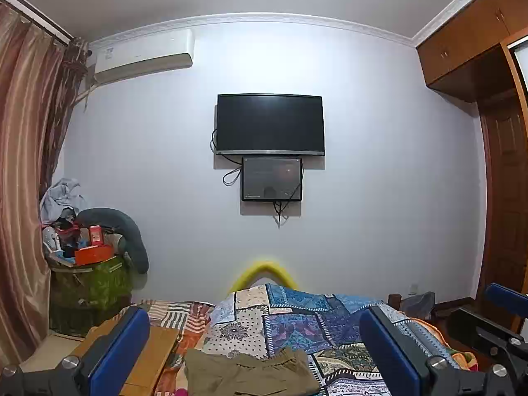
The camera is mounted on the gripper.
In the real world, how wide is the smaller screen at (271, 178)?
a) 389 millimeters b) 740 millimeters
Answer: a) 389 millimeters
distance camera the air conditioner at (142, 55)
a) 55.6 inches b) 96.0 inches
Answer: a) 55.6 inches
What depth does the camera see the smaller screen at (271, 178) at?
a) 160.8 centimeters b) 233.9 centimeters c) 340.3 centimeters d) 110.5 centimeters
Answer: a) 160.8 centimeters
